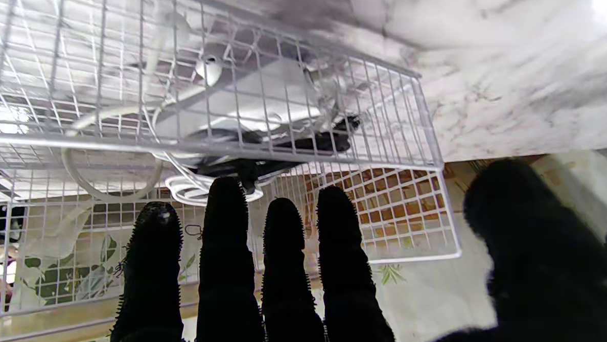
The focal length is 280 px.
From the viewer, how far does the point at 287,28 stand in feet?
0.605

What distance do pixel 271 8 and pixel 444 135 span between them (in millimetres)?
384

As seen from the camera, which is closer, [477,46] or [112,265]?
[477,46]

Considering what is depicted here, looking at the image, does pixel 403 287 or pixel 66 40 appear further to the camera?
pixel 403 287

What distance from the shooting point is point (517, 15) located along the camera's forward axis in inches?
8.17

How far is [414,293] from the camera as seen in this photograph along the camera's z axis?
28.78 inches

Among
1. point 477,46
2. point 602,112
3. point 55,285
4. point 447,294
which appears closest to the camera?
point 477,46

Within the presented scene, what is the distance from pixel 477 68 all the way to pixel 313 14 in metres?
0.184

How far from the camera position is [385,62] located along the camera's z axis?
232mm

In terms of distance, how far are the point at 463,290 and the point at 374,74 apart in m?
0.750

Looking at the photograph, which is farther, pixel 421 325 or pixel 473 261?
pixel 473 261

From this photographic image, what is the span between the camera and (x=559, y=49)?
10.29 inches

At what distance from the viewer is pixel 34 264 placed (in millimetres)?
613

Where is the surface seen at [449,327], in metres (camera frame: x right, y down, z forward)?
(0.368, 0.395, 0.705)

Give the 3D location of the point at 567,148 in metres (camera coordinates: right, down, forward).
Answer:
(0.629, -0.054, 0.683)

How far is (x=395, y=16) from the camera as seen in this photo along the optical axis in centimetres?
19.1

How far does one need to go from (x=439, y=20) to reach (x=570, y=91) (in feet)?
0.927

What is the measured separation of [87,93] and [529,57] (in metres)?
0.384

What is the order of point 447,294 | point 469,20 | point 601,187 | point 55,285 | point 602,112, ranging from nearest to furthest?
1. point 469,20
2. point 602,112
3. point 55,285
4. point 447,294
5. point 601,187

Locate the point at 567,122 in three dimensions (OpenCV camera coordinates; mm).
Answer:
(444, -81, 484)

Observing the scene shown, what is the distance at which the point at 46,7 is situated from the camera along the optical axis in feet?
0.461

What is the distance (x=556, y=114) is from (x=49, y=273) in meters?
1.054

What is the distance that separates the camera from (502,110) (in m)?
0.388
